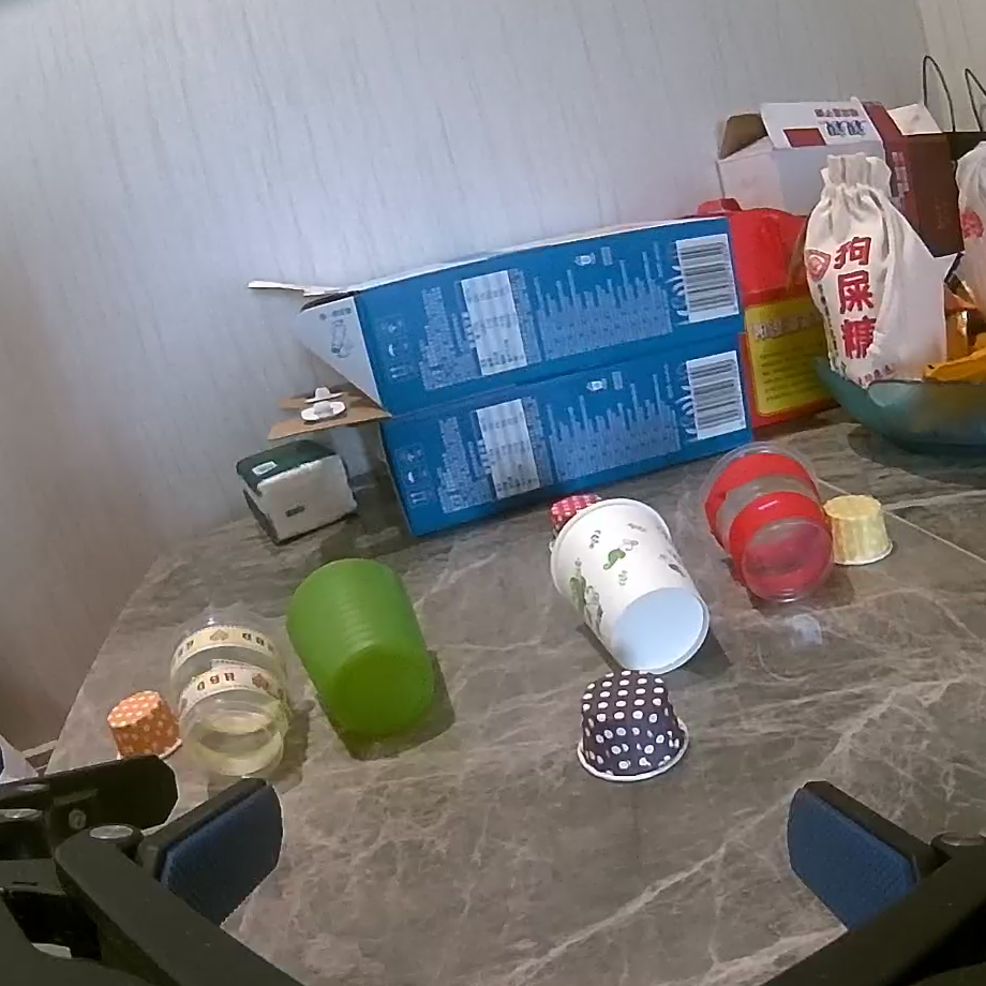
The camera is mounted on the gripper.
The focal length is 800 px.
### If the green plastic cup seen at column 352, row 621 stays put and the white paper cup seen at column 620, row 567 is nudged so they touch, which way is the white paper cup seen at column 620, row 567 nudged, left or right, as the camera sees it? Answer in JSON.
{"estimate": "left"}

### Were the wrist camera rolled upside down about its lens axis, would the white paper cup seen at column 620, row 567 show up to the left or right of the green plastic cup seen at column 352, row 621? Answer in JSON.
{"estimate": "left"}

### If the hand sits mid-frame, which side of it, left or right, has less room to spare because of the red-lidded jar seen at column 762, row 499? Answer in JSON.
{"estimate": "right"}

